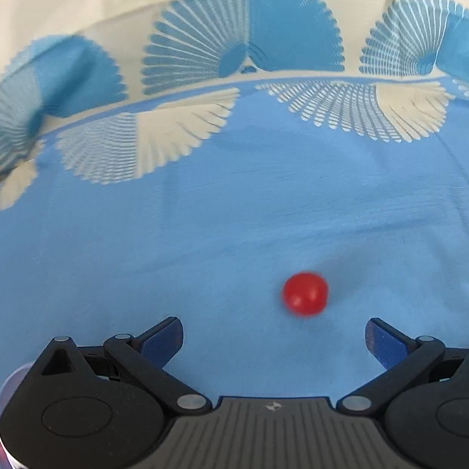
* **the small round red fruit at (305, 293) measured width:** 3.1 centimeters
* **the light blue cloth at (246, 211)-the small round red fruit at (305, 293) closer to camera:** the small round red fruit
